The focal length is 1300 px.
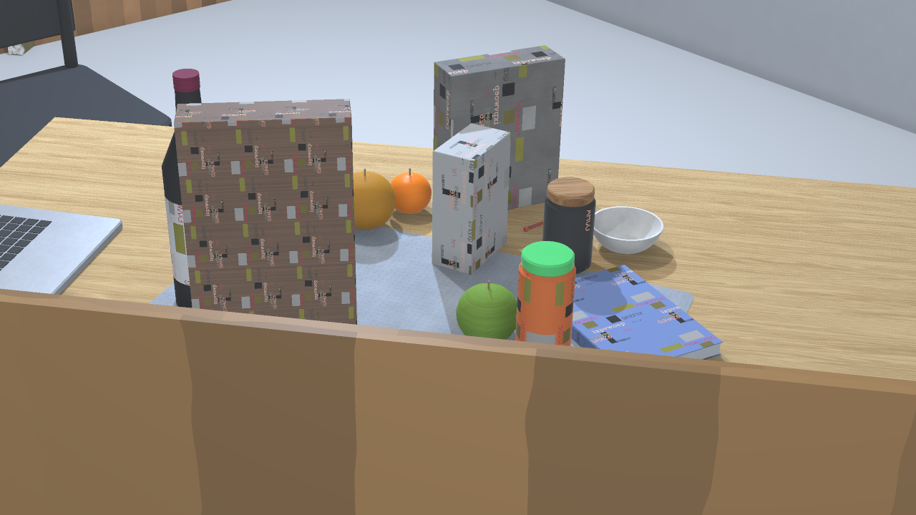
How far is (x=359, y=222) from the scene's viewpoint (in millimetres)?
1760

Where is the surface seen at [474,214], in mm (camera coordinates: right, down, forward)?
(20, -54, 1651)

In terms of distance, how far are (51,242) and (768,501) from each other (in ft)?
3.42

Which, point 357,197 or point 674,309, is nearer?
point 674,309

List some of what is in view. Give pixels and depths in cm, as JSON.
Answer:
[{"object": "jar", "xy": [571, 217], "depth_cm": 164.7}, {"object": "bowl", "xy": [627, 229], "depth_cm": 179.0}]

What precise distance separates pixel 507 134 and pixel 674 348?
1.200ft

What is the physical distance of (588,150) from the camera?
11.689ft

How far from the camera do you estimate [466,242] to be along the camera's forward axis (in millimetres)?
1672

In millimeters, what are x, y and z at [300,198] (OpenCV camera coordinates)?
(-173, -65, 1424)

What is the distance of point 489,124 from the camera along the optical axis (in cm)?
177.3

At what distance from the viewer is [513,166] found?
1823mm

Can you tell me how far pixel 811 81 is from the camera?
3.91 metres

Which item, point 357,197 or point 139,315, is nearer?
point 139,315

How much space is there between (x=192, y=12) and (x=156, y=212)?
2823 millimetres

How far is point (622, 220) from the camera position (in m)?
1.79

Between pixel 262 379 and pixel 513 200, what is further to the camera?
pixel 513 200

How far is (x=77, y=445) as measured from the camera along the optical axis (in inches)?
47.11

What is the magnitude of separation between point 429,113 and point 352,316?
2.31 m
